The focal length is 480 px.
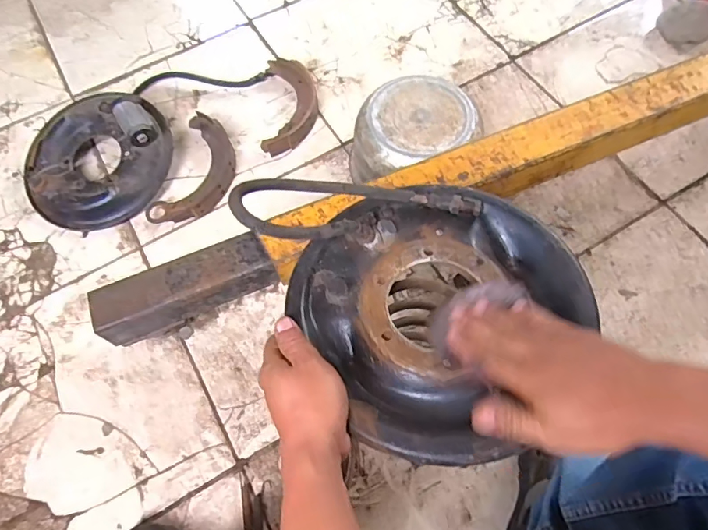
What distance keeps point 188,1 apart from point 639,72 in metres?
0.95

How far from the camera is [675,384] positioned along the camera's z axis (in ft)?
1.00

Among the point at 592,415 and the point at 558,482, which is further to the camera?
the point at 558,482

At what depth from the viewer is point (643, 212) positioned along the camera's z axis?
2.695 ft

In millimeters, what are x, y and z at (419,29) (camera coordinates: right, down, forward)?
(136, -491, 1007)

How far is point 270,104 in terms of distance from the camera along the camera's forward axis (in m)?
0.94

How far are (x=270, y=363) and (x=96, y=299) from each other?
1.108 ft

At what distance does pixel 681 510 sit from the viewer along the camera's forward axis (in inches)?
15.61

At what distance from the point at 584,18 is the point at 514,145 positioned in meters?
0.53

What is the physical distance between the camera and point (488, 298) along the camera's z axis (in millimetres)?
433

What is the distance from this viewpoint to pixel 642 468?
43.1 centimetres

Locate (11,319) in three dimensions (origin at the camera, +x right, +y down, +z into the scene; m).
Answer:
(-0.557, 0.089, 0.785)

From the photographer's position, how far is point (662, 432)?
300 millimetres

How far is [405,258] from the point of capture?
1.539 feet

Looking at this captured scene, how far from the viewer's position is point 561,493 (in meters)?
0.49

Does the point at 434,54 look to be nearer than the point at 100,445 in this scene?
No

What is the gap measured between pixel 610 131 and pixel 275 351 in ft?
1.88

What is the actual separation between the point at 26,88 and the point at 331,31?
0.63 metres

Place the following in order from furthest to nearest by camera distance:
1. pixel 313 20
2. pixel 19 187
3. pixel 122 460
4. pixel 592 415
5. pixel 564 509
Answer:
pixel 313 20 → pixel 19 187 → pixel 122 460 → pixel 564 509 → pixel 592 415

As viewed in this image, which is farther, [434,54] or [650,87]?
[434,54]

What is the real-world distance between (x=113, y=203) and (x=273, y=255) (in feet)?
1.27

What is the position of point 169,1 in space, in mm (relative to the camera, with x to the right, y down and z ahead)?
(-406, -579, 1063)

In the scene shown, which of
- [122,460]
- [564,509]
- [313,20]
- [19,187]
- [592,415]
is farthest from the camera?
[313,20]
